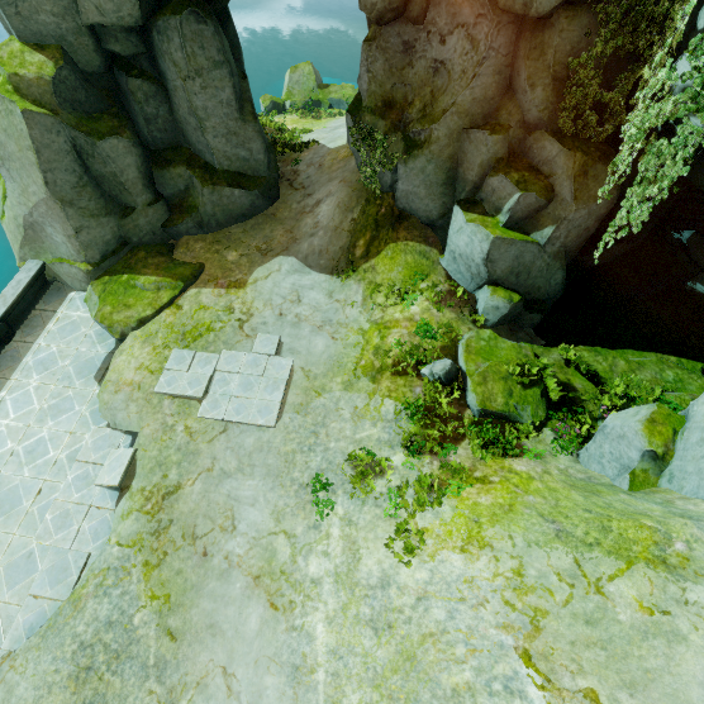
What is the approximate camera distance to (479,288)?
12.9m

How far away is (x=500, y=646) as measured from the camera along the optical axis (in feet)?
21.1

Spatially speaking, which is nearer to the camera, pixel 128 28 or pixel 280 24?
pixel 128 28

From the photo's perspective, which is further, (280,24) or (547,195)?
(280,24)

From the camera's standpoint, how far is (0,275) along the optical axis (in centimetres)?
3590

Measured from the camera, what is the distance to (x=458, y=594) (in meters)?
7.26

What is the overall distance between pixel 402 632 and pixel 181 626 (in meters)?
5.24

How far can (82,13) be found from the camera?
11.9 metres

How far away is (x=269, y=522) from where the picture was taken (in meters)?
10.4

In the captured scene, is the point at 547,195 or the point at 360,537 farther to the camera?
the point at 547,195

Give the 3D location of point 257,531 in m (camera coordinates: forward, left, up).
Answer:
(10.32, 2.42, -4.57)

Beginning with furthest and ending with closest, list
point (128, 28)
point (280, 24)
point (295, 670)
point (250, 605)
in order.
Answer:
point (280, 24) > point (128, 28) > point (250, 605) > point (295, 670)

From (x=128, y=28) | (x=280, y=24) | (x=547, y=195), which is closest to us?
(x=547, y=195)

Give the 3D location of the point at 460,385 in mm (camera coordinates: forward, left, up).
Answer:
(11418, -3009, -934)

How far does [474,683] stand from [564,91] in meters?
12.6

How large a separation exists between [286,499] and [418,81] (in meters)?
12.7

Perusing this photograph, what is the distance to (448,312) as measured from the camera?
12.9 metres

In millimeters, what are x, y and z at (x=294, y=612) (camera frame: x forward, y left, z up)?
(8922, 1273, -5703)

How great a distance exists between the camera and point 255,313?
14249 mm

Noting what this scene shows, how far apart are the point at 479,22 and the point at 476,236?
5.34 metres

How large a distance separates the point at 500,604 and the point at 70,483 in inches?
457

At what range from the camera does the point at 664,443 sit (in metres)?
7.76

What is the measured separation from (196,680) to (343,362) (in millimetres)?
8513
